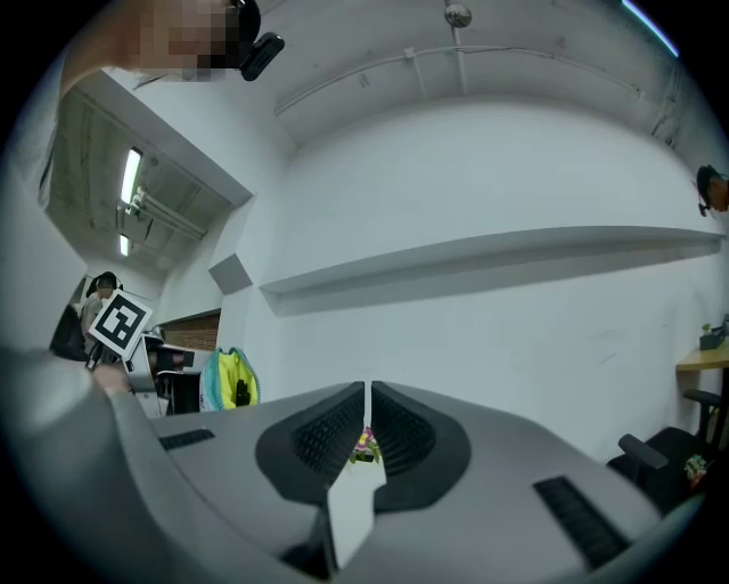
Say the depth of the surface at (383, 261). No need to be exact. approximately 71 centimeters
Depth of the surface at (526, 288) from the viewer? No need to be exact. approximately 54 centimeters
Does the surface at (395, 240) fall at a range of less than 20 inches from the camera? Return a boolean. false
